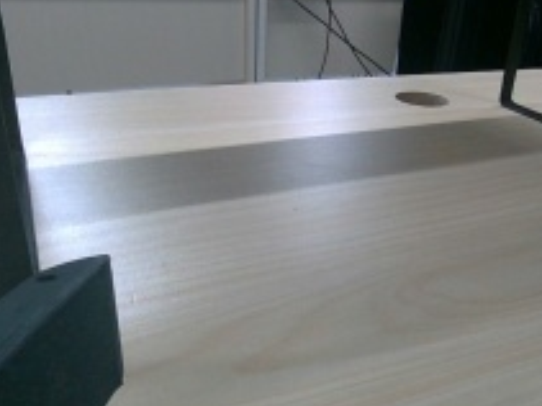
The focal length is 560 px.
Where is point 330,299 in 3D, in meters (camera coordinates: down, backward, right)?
(0.043, -0.246, 0.027)

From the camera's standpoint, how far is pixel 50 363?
0.075 meters

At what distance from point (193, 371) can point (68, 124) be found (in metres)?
0.316

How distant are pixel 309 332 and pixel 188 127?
0.276 metres

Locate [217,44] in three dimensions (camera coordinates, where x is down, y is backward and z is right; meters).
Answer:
(-0.395, -1.445, -0.131)

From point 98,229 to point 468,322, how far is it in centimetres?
19.3

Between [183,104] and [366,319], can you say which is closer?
[366,319]

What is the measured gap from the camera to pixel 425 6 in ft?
4.521

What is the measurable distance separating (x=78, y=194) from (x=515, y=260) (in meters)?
0.251

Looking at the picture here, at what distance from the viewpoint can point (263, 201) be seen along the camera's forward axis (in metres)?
0.338

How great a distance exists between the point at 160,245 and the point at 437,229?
15.2 cm

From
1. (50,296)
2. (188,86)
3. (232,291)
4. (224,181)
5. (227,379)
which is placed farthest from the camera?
(188,86)

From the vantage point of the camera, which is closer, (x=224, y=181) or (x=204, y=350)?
(x=204, y=350)

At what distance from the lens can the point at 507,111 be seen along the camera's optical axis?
0.550 metres

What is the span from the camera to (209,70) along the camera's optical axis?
146.7 centimetres

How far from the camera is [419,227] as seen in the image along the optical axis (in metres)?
0.312

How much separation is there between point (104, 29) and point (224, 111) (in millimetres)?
947

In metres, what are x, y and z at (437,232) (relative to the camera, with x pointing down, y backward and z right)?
(0.017, -0.308, 0.095)

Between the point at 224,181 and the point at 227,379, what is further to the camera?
the point at 224,181

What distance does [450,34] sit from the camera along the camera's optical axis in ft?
4.379

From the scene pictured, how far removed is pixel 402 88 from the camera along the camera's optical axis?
2.029 ft

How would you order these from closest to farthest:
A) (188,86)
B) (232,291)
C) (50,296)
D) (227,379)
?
(50,296) < (227,379) < (232,291) < (188,86)

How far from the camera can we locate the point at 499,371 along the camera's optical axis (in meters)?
0.203
